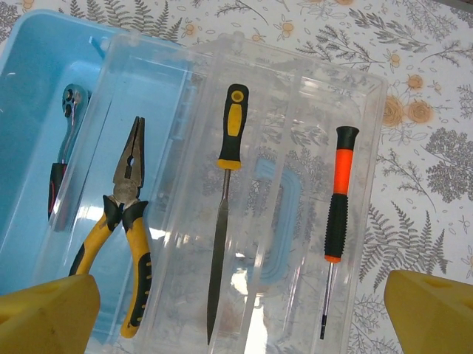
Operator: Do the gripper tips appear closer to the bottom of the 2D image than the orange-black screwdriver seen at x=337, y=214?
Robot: yes
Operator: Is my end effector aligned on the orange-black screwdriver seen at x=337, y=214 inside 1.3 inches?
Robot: no
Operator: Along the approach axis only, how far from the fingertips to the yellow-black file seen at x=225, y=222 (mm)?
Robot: 93 millimetres
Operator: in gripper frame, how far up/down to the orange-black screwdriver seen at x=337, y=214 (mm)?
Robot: down by 35 millimetres
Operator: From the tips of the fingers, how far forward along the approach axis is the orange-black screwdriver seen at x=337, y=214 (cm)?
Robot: 9.7 centimetres
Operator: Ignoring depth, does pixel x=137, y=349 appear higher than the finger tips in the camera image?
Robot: no
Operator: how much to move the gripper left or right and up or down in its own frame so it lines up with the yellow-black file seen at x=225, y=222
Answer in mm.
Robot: left by 9 millimetres; down by 38 millimetres
